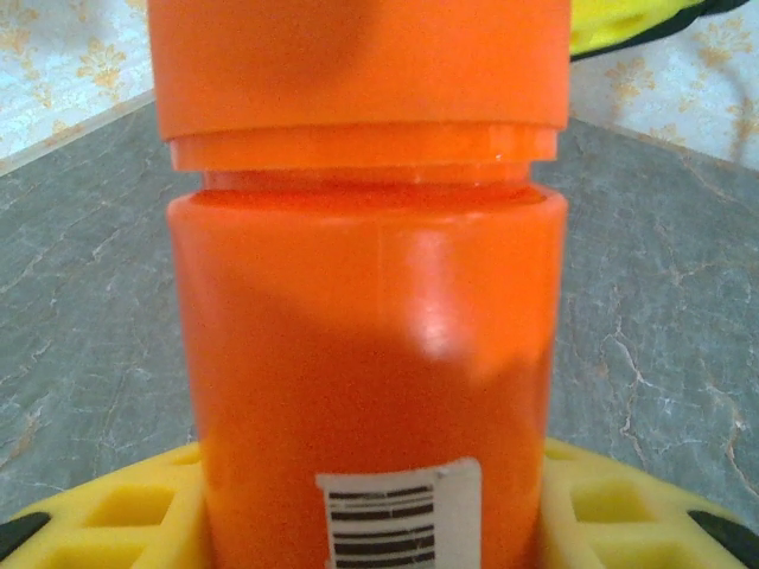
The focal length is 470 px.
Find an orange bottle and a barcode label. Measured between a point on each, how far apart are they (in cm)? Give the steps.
Orange bottle: at (368, 237), depth ≈ 4.5 cm
Barcode label: at (415, 518), depth ≈ 5.3 cm
Gap in the image plane ≈ 3.2 cm
Depth gap = 5.3 - 4.5 = 0.8 cm
Total distance = √(gap in the image plane² + depth gap²) = √(3.2² + 0.8²) = 3.3 cm
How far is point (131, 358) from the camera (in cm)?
31.6
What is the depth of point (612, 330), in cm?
35.7
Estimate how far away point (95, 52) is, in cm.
49.8
